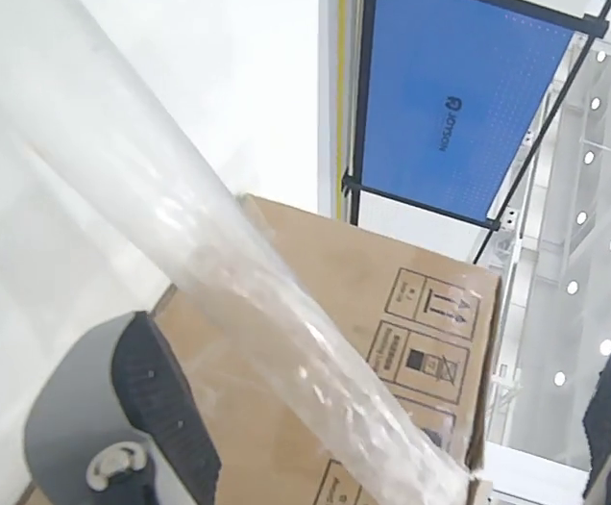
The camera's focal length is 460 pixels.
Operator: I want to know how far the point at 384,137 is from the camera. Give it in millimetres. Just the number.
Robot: 2864
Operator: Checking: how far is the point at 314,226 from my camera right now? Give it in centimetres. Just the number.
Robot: 27.4
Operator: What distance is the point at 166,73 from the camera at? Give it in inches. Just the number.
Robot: 8.3
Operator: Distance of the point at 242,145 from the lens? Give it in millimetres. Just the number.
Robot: 294
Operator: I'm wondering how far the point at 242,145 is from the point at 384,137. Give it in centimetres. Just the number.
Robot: 269.7
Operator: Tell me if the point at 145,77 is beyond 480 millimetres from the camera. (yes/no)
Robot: no
